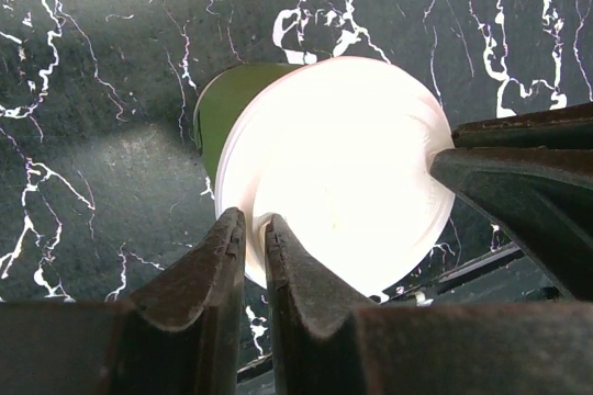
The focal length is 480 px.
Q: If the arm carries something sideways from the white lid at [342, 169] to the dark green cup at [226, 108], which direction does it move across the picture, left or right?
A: left
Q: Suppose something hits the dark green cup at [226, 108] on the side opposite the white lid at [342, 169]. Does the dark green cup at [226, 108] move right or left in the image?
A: right
